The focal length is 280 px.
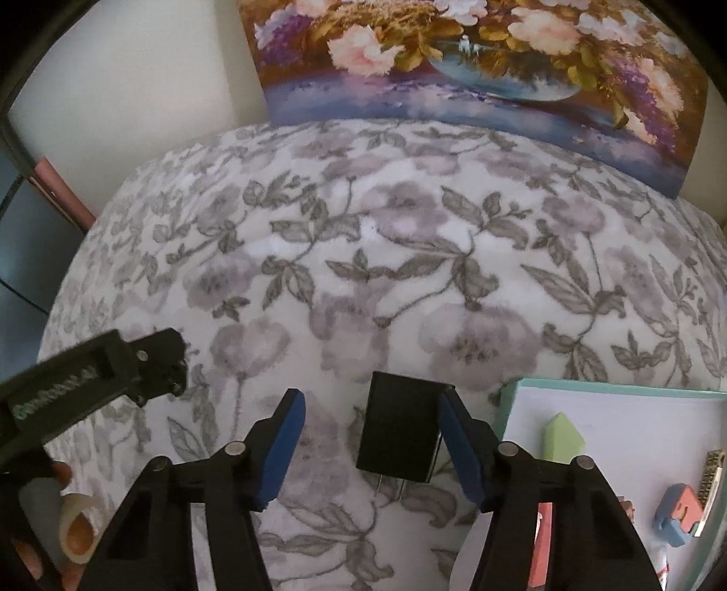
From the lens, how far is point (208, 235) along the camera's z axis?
24.0cm

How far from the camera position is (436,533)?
4.71 inches

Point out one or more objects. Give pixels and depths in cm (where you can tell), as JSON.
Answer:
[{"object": "green block", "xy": [564, 434], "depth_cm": 11.5}, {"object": "flower painting", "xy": [477, 68]}, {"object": "black plug adapter", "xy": [400, 430], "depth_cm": 12.3}, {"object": "teal-rimmed white tray", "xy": [591, 391], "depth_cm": 11.5}]

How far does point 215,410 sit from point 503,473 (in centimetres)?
18.0

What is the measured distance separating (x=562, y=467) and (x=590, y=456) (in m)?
0.093

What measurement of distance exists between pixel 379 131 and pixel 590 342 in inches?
11.38

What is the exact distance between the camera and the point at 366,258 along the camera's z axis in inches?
7.60

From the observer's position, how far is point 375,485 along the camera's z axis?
0.137 meters

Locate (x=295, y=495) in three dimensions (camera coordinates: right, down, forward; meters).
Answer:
(-0.044, 0.105, 0.140)

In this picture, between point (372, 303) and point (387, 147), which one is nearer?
point (372, 303)

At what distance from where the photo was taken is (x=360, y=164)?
0.784 feet

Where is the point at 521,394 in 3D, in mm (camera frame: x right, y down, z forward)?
(86, 42, 137)

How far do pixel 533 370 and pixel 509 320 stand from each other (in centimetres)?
3.5

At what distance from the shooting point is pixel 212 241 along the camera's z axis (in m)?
0.234

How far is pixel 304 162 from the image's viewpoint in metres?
0.257

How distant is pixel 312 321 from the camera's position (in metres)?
0.182

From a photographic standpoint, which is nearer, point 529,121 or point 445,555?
point 445,555

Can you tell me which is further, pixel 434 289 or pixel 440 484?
pixel 434 289
